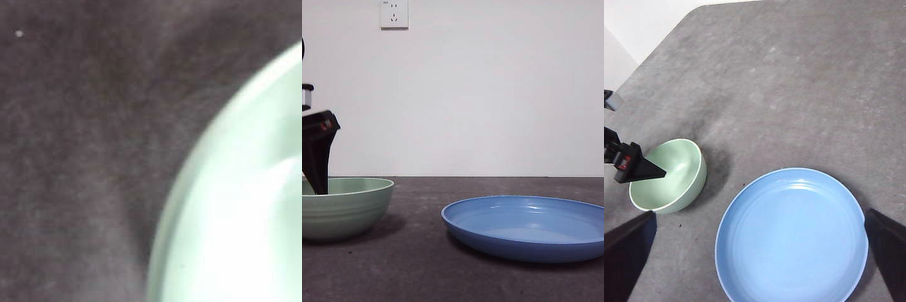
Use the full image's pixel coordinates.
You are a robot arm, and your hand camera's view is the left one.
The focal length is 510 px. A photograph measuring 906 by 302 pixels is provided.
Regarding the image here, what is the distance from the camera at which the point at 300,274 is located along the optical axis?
0.543ft

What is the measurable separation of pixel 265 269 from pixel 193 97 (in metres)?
0.061

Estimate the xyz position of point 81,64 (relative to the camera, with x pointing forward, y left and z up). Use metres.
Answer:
(0.156, 0.021, 0.026)

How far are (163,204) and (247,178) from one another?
0.091 ft

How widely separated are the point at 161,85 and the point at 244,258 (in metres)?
0.061

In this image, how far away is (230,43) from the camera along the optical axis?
0.536ft

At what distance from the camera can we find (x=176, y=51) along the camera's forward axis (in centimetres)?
16.1

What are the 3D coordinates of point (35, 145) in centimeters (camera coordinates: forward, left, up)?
(15.3, 3.4, 0.2)

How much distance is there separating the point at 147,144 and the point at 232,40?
0.043 m

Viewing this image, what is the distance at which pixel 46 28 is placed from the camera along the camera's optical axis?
0.155 meters

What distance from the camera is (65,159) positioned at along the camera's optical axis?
0.155 metres

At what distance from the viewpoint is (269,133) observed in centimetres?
15.1

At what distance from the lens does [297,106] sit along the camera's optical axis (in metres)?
0.146

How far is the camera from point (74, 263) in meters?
0.155

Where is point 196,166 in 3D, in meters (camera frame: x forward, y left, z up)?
(0.115, -0.010, -0.004)

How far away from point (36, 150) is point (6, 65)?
26 millimetres

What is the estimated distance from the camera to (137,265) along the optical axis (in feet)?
0.517
